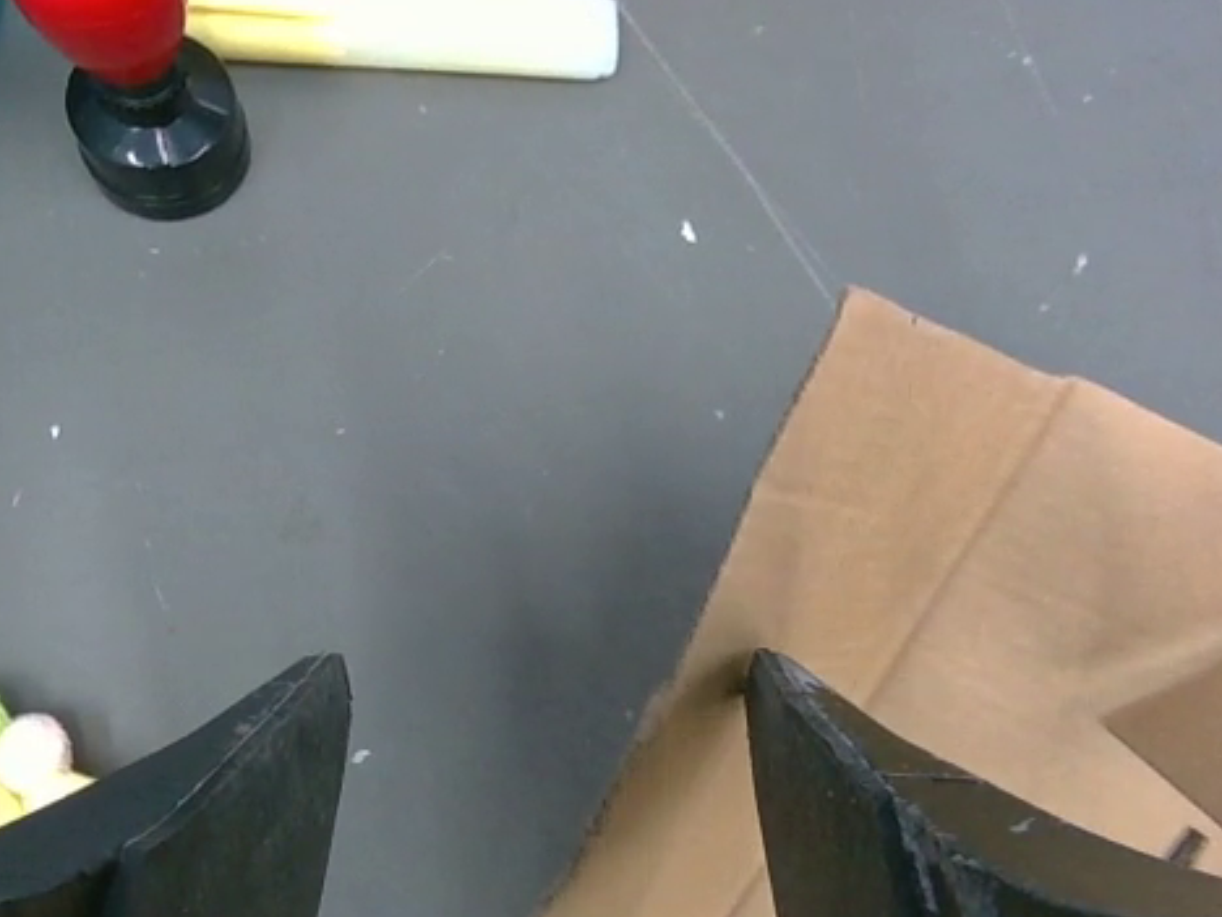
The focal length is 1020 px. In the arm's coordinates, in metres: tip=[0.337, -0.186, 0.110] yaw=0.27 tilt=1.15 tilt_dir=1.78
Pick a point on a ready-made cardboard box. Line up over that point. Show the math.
Ready-made cardboard box: pixel (1024, 568)
Spot straight below the gripper: (494, 740)
Offset right in the image ≈ 0.083 m
Offset up in the image ≈ 0.021 m
Image right, in the arm's axes = (cos(yaw), sin(yaw)) = (cos(0.27), sin(0.27)) = (0.964, 0.267)
Image up, in the arm's axes = (-sin(yaw), cos(yaw)) = (-0.267, 0.964)
Move = offset right × image right + offset up × image up = 0.083 × (0.964, 0.267) + 0.021 × (-0.267, 0.964) = (0.074, 0.042) m
Goal = tip + move = (0.337, -0.186) + (0.074, 0.042) = (0.411, -0.144) m
Distance to move = √(0.074² + 0.042²) = 0.085 m
Lined up before the move (within 0.02 m)? 0.085 ≥ 0.02, so no
